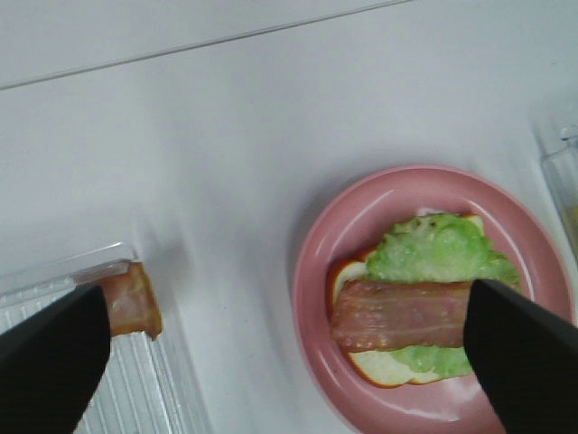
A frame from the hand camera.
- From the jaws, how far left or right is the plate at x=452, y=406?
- 12.5 centimeters right.
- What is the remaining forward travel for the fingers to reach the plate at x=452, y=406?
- Roughly 15.3 centimeters.
